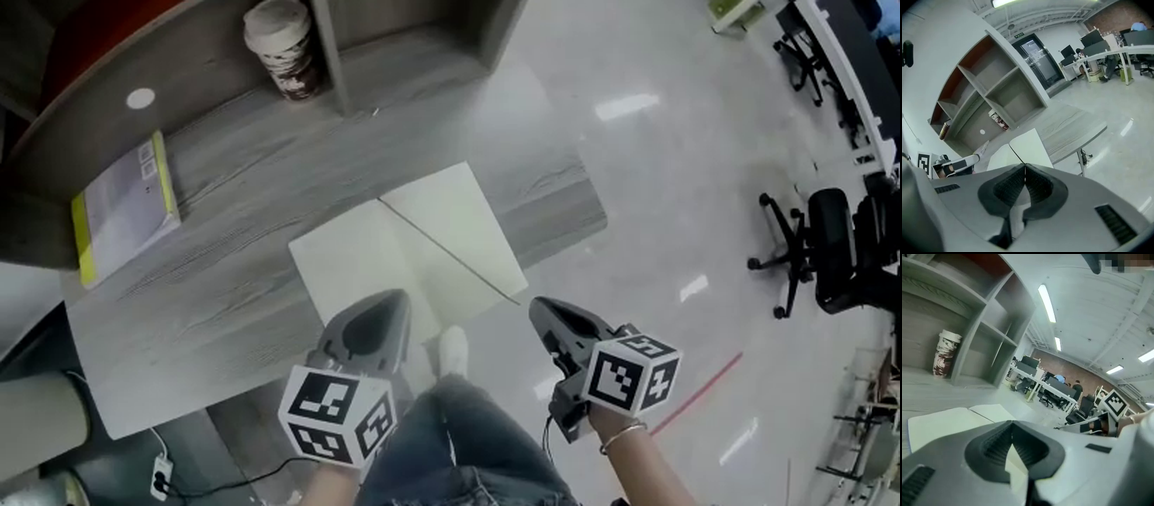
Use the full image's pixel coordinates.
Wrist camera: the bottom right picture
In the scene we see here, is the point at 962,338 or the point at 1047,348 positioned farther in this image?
the point at 1047,348

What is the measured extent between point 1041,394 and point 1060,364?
2383 millimetres

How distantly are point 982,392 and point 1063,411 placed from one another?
3.913m

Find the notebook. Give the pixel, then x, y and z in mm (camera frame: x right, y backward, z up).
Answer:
(956, 424), at (-147, -121, -96)

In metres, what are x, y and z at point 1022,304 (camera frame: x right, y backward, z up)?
(-0.010, -0.382, 0.436)

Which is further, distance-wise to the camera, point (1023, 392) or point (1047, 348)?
point (1047, 348)

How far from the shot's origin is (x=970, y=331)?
0.222 meters

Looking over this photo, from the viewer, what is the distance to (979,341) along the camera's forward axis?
0.371 m

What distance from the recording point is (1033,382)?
3081 millimetres

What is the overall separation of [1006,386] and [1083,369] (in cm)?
442.0

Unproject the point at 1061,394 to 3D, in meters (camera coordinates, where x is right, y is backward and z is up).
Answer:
(0.881, -2.143, -0.369)

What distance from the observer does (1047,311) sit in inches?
69.73

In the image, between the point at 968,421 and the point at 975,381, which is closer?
the point at 968,421

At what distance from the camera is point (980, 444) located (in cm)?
4.5

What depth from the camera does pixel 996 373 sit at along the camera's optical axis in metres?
0.487

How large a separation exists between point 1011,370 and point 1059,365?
3.195 meters

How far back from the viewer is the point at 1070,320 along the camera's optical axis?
7.431 ft

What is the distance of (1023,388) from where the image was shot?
10.703ft
